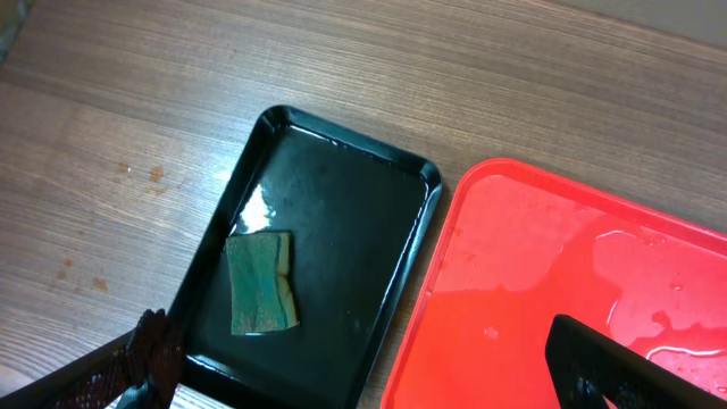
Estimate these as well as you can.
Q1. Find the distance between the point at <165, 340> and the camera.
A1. It's about 89 millimetres away.

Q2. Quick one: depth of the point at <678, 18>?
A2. The camera is 393 millimetres from the point at <678, 18>.

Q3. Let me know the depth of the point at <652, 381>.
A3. I'd say 62 millimetres.

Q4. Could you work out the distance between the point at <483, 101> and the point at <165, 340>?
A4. They're about 375 millimetres apart.

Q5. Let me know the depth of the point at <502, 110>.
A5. 387 millimetres.

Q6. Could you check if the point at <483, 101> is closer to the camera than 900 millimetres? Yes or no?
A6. yes

